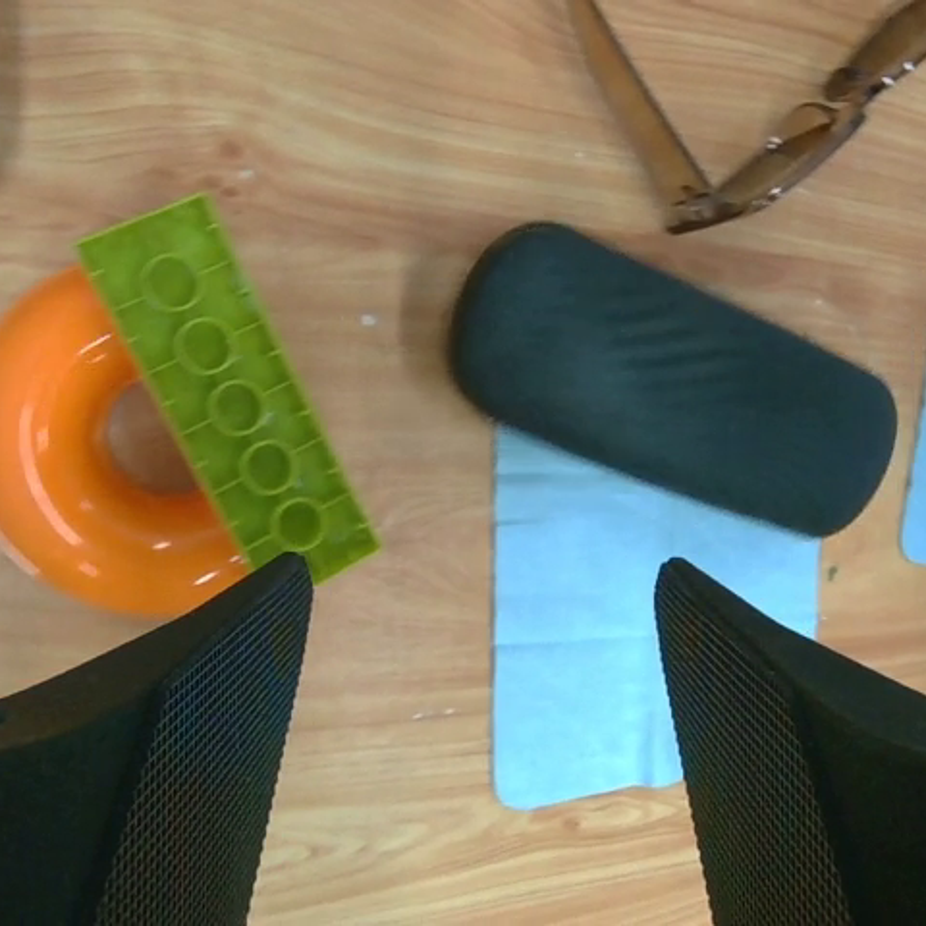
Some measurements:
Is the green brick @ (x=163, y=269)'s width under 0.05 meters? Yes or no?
Yes.
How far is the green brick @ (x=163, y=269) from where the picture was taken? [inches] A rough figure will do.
7
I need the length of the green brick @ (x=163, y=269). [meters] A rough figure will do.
0.09
